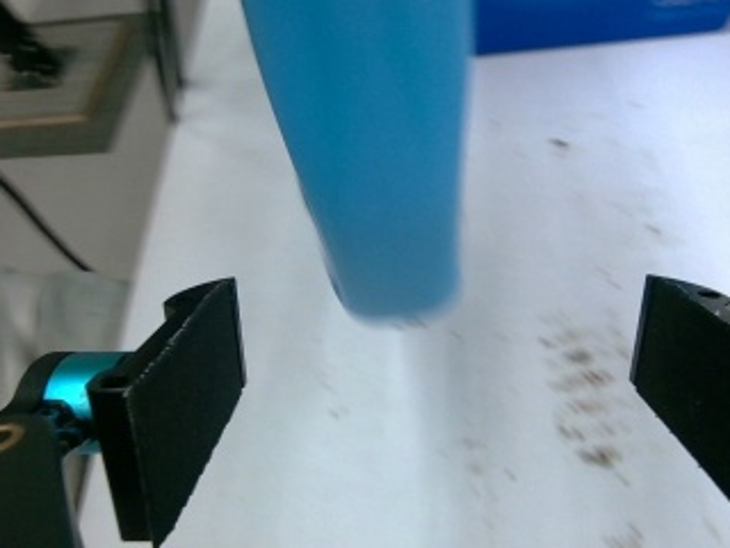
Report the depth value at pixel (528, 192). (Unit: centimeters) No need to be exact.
28 centimeters
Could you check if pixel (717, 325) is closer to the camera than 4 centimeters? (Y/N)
N
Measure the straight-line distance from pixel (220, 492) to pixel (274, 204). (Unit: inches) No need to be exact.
6 inches
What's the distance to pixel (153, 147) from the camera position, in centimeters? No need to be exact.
131 centimeters
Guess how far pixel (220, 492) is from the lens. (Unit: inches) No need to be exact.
9 inches
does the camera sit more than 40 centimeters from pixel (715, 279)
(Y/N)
N
